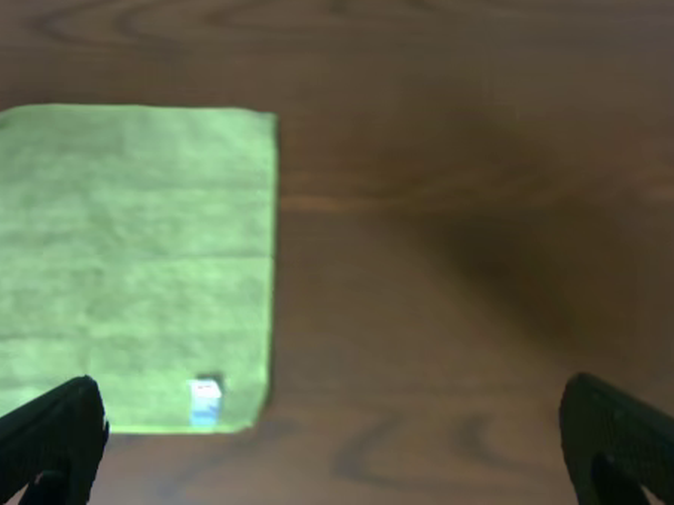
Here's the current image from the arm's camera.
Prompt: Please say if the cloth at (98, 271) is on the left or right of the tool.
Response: I'm going with left.

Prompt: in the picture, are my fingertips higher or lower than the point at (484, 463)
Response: The fingertips are higher in the picture.

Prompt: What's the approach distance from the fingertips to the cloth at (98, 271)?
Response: It's 11.8 inches.

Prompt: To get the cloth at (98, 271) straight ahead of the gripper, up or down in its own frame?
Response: Move the gripper down.

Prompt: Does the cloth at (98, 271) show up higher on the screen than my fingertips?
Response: Yes.

